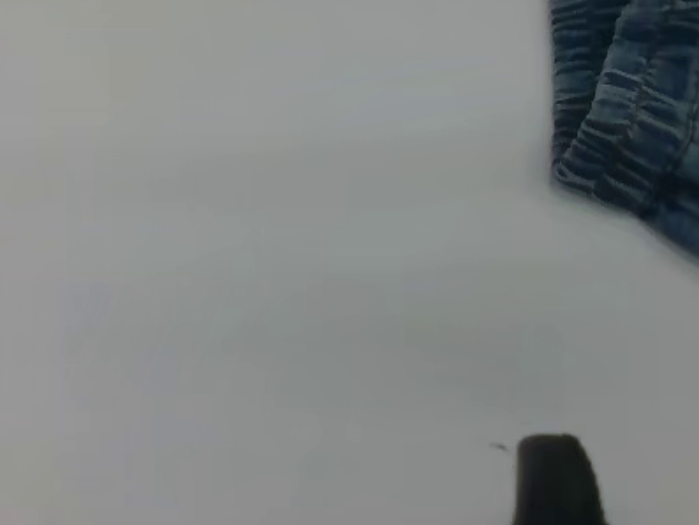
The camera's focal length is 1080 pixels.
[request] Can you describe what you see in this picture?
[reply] A piece of blue denim clothing with a gathered elastic edge lies at the upper right of a plain whitish surface, with a dark gripper tip showing at the bottom.
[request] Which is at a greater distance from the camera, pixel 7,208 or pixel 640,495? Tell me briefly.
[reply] Pixel 7,208, I'd say.
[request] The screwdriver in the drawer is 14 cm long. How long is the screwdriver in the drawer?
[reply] The screwdriver in the drawer is 14 cm long.
